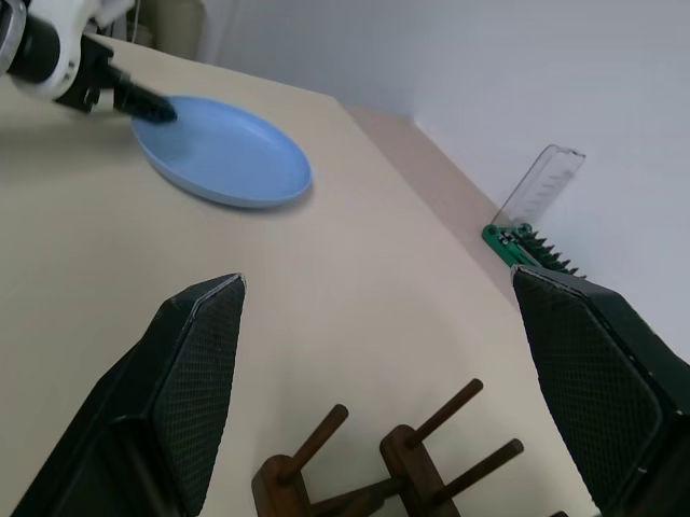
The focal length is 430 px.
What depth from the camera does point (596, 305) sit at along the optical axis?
2.87 inches

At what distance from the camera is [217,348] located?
8.2cm

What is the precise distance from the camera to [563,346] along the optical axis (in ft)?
0.260

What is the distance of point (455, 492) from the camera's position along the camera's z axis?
0.249 meters

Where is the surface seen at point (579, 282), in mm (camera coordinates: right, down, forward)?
(47, 5, 82)

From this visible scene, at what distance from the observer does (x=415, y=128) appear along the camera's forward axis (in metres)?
0.859

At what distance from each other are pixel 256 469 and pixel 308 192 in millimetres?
323

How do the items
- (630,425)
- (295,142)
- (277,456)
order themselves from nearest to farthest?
(630,425) → (277,456) → (295,142)

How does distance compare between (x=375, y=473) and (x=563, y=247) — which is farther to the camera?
(x=563, y=247)

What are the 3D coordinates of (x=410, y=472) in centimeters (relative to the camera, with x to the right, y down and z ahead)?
(4.5, 13.6, 26.9)

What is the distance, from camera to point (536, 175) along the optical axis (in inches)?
24.71

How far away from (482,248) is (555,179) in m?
0.174

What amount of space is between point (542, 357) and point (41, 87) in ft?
1.252

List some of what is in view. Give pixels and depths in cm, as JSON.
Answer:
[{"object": "green bit tray", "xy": [527, 253], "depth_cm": 61.1}]

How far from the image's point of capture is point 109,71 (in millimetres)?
362

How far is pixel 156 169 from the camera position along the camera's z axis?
0.403 meters
